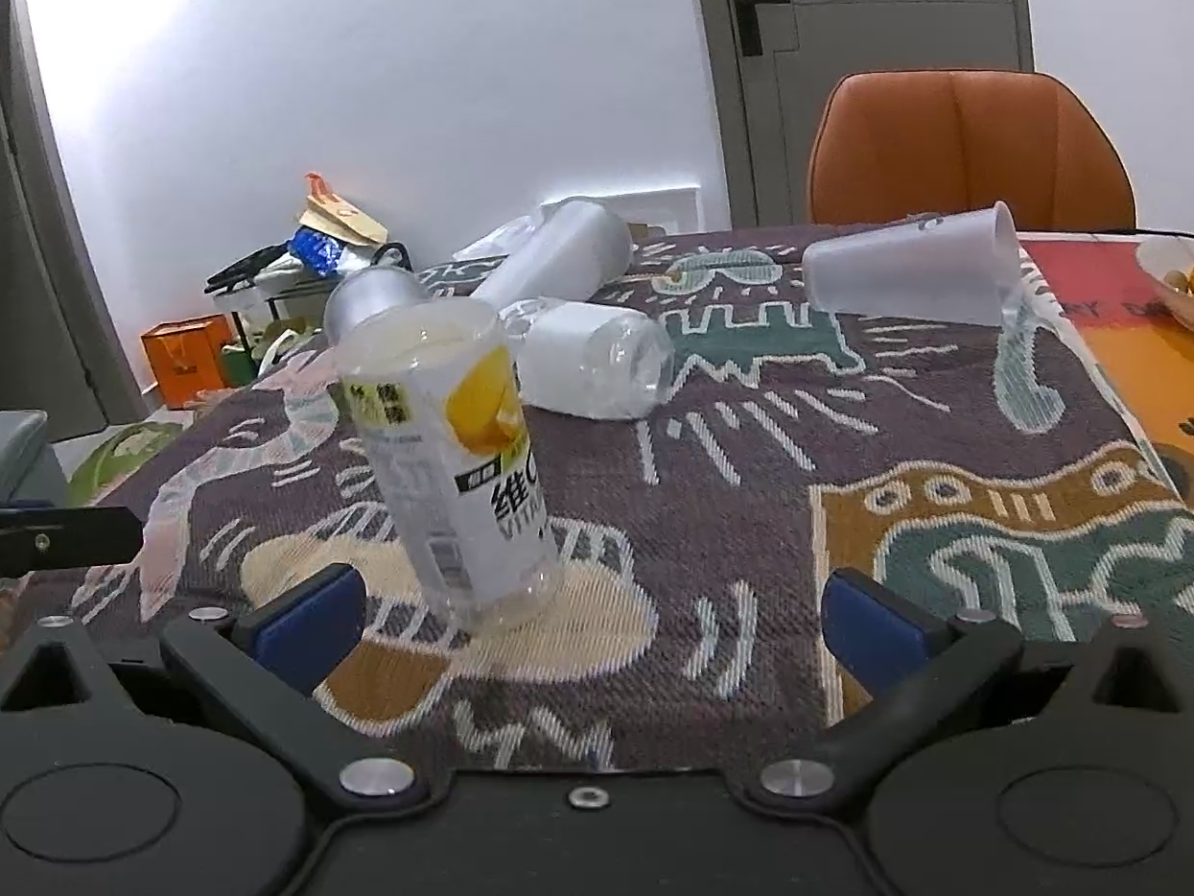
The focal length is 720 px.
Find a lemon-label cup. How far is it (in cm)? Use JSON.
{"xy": [427, 375], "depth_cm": 22.5}
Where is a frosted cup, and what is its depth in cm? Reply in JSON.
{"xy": [954, 267], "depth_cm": 41.7}
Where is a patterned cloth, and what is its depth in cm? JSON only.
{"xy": [965, 465], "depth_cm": 31.5}
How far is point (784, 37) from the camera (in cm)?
162.3
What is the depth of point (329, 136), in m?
2.036
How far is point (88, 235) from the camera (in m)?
2.301
